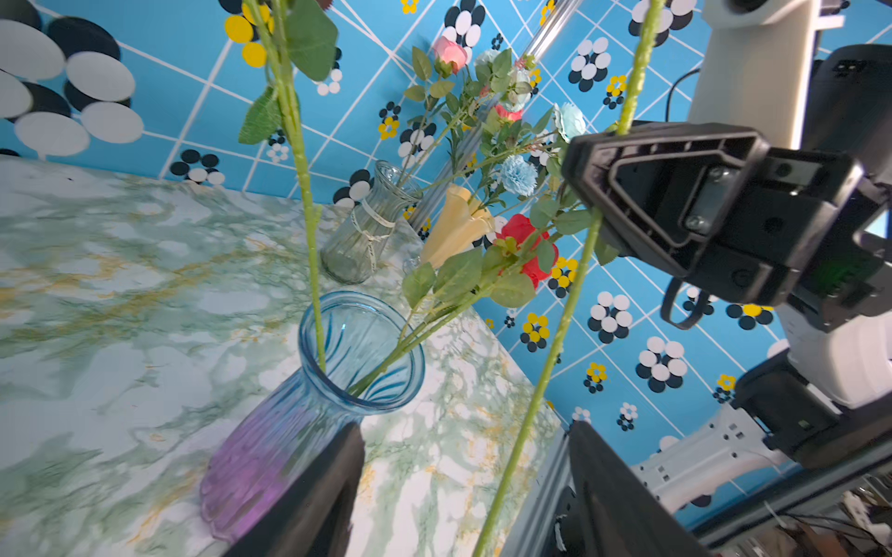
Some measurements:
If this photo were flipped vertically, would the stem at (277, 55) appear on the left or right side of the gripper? left
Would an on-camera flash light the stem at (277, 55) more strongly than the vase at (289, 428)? yes
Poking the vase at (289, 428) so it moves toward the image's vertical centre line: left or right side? left
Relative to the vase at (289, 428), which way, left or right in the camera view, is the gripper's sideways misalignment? right
